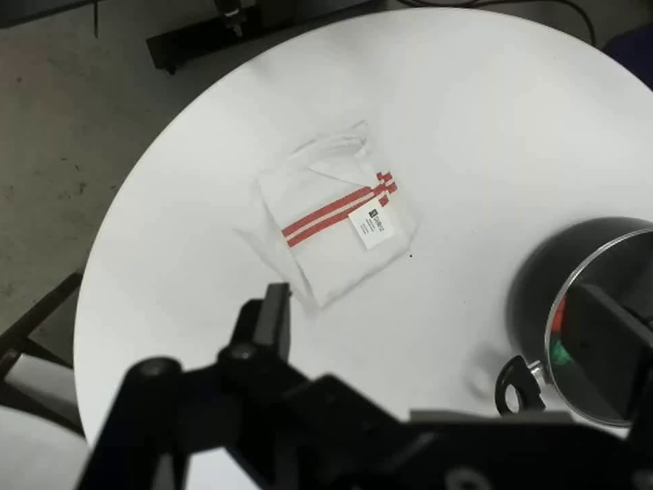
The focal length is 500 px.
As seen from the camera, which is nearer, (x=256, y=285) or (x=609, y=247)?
(x=609, y=247)

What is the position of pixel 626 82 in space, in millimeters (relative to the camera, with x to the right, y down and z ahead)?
(358, -194, 593)

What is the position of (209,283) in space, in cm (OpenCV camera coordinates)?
(-14.4, 4.8, 61.8)

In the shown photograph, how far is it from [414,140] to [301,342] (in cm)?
29.0

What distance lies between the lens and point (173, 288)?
0.617m

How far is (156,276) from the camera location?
0.613 m

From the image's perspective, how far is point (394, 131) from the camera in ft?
1.950

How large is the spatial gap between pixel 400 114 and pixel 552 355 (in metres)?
0.317

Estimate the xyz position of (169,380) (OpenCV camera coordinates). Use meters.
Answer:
(-0.032, 0.028, 0.101)

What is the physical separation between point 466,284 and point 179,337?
37.2cm

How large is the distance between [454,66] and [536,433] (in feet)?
1.835

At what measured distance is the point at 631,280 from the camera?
552mm

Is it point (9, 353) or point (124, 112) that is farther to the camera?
point (124, 112)

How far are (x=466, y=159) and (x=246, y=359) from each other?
0.550 m

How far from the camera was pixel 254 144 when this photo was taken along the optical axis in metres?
0.584

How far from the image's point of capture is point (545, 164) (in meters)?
0.619

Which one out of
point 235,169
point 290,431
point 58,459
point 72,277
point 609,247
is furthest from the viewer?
point 72,277

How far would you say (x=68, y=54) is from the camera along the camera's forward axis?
128.2 centimetres

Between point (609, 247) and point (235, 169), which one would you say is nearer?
point (609, 247)

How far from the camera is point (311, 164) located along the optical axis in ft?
1.950

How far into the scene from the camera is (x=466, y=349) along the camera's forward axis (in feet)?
2.166

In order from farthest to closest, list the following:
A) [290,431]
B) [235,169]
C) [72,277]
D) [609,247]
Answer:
[72,277] → [235,169] → [609,247] → [290,431]

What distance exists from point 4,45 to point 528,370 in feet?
4.621
